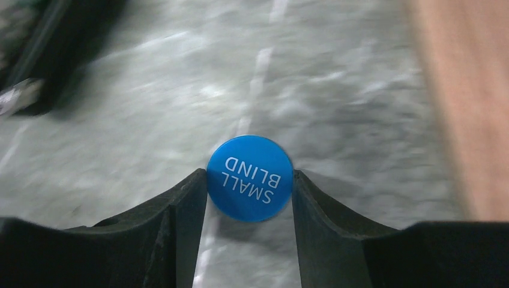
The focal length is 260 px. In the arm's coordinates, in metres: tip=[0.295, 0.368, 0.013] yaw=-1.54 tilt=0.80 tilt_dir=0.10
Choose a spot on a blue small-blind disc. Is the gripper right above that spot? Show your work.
Blue small-blind disc: pixel (249, 168)
Where the gripper would land: (249, 175)
Error right in the picture ≈ 0.001 m
Error up in the picture ≈ 0.005 m
Picture right, in the arm's axes = (cos(yaw), sin(yaw)) = (cos(-1.54), sin(-1.54)) = (0.031, -1.000)
Picture up, in the arm's axes = (-sin(yaw), cos(yaw)) = (1.000, 0.031)
Move = error right × picture right + error up × picture up = 0.001 × (0.031, -1.000) + 0.005 × (1.000, 0.031) = (0.005, -0.001) m
Goal = tip + move = (0.295, 0.368) + (0.005, -0.001) = (0.300, 0.367) m
Distance to move = √(0.005² + (-0.001)²) = 0.005 m
Lined up (within 0.02 m)? 0.005 < 0.02, so yes
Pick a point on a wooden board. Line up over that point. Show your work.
Wooden board: pixel (461, 26)
Where the gripper would land: (249, 175)
Error right in the picture ≈ 0.109 m
Error up in the picture ≈ 0.079 m
Picture right, in the arm's axes = (cos(yaw), sin(yaw)) = (cos(-1.54), sin(-1.54)) = (0.031, -1.000)
Picture up, in the arm's axes = (-sin(yaw), cos(yaw)) = (1.000, 0.031)
Move = error right × picture right + error up × picture up = 0.109 × (0.031, -1.000) + 0.079 × (1.000, 0.031) = (0.082, -0.107) m
Goal = tip + move = (0.295, 0.368) + (0.082, -0.107) = (0.377, 0.261) m
Distance to move = √(0.082² + (-0.107)²) = 0.135 m
Already lined up (within 0.02 m)? 0.135 ≥ 0.02, so no
